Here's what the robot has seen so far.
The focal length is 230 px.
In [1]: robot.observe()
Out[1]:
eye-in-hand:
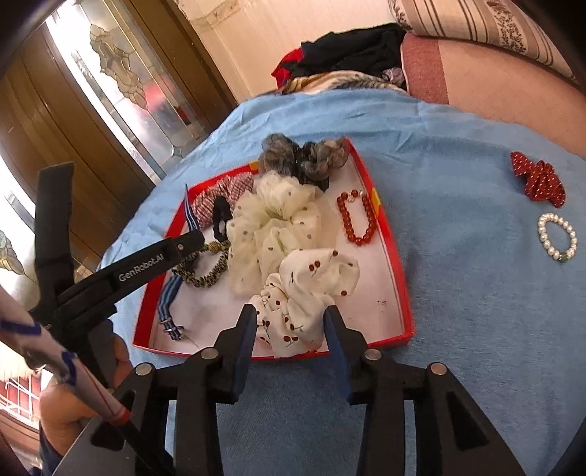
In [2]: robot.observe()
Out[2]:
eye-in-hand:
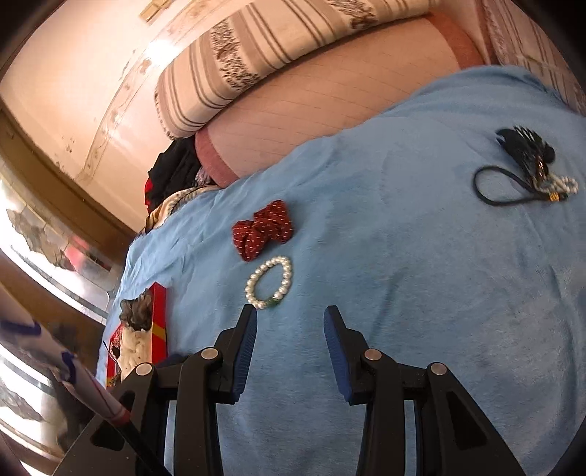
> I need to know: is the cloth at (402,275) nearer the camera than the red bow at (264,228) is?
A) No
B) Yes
B) Yes
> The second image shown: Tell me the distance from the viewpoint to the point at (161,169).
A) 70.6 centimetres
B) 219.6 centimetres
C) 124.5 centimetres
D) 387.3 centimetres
A) 70.6 centimetres
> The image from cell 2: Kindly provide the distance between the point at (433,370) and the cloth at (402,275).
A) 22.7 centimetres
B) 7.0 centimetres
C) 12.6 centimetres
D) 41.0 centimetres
C) 12.6 centimetres
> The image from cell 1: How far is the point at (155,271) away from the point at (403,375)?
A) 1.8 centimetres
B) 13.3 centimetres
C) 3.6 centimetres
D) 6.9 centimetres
B) 13.3 centimetres
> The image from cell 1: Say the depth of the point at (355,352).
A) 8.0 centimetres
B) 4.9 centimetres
A) 8.0 centimetres
